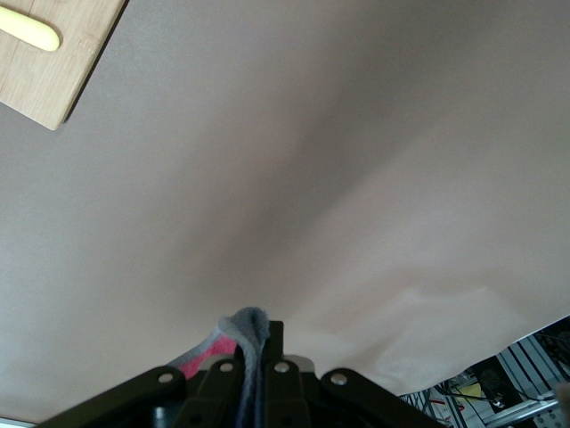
Of the spot at (x=458, y=161) and the spot at (x=115, y=27), which one is farther from the camera? -> spot at (x=458, y=161)
distance from camera to the spot at (x=474, y=208), in mm? A rough figure will do. Number only. -> 477
Verify: the spot at (x=494, y=105) has smaller depth from the camera than the spot at (x=328, y=292). Answer yes or no. -> Yes
please estimate depth for the spot at (x=223, y=175)
Measure in mm. A rough figure will do. Number only. -> 420
Could you estimate how far the spot at (x=285, y=168) is from the camera, in mm? A rough figure will do. Number only. -> 421
The spot at (x=285, y=168) is how far from the spot at (x=115, y=27), in mm? A rough figure will do. Number only. -> 222
